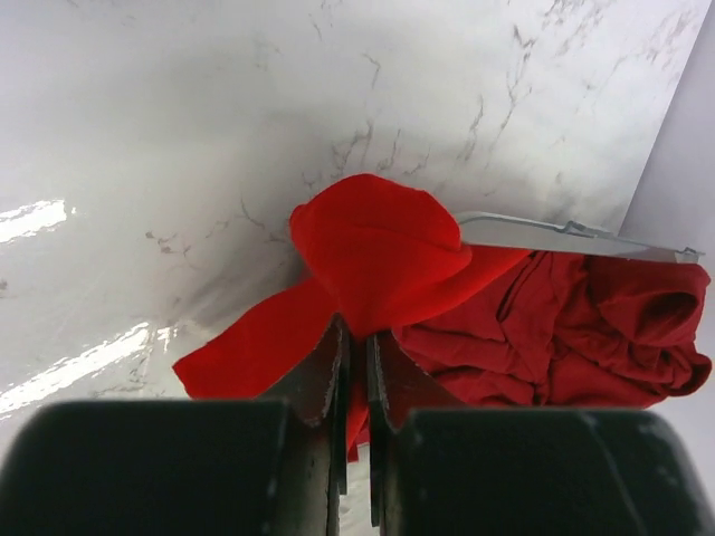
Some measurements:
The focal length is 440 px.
<question>Which one is farther, camera-wise: point <531, 308> or point <436, 147>?</question>
<answer>Point <531, 308>.</answer>
<question>Compared with point <17, 412>, is point <579, 27> closer to the camera? (Y/N)</question>
<answer>N.</answer>
<question>Distance of point <188, 166> from camera < 34 cm? (Y/N)</question>
<answer>Y.</answer>
<question>Could you tell me how far apart point <436, 147> and point <531, 308> really are?</question>
<answer>18.4 cm.</answer>
